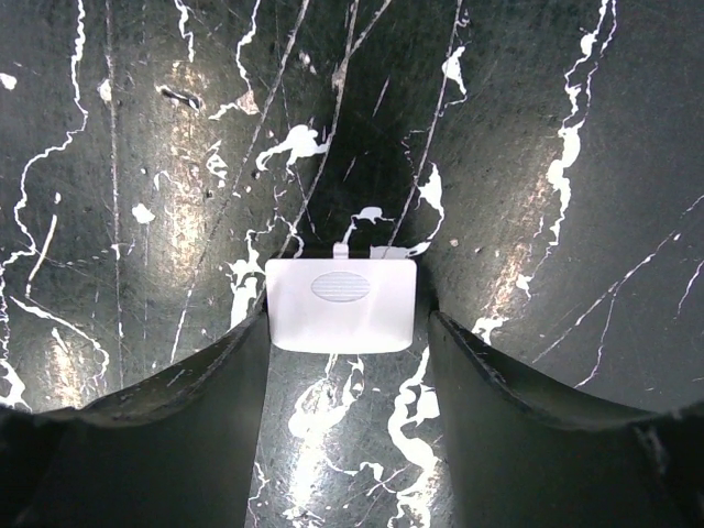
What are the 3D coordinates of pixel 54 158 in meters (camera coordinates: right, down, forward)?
(-0.091, -0.033, 0.128)

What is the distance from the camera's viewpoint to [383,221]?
136 mm

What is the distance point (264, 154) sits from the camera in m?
0.127

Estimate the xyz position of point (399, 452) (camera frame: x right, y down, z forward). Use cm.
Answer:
(1.8, 7.8, 18.1)

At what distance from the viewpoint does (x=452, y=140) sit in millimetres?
124

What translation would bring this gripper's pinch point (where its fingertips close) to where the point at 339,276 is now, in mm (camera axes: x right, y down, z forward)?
(-4, -17, -9)

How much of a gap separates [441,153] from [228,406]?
0.089 meters

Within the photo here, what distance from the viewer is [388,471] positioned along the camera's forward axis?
187mm

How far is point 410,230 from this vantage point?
0.449ft

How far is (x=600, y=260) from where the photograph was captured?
5.53 inches

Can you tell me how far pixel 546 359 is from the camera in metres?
0.158

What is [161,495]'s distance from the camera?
65mm

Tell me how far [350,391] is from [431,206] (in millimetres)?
79

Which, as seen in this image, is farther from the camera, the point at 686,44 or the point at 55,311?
the point at 55,311

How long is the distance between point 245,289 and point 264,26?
0.080m

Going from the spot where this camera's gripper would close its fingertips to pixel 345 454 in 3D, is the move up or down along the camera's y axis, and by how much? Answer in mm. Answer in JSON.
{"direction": "down", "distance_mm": 60}

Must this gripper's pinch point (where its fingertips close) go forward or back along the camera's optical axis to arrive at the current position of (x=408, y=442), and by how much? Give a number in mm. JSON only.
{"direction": "forward", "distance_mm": 29}

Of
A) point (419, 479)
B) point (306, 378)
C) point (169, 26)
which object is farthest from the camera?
point (419, 479)

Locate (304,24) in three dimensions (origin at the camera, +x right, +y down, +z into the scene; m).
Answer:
(-0.014, -0.064, 0.112)

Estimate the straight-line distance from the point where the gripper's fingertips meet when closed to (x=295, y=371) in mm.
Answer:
32

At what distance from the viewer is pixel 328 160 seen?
0.127 metres

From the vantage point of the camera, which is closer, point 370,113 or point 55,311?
point 370,113

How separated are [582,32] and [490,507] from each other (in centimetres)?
11.7

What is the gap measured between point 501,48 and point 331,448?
15.7 centimetres

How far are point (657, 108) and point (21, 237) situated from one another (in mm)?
198

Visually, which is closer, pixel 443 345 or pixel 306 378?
pixel 443 345

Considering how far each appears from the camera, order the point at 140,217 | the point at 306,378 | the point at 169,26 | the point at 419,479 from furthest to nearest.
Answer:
1. the point at 419,479
2. the point at 306,378
3. the point at 140,217
4. the point at 169,26
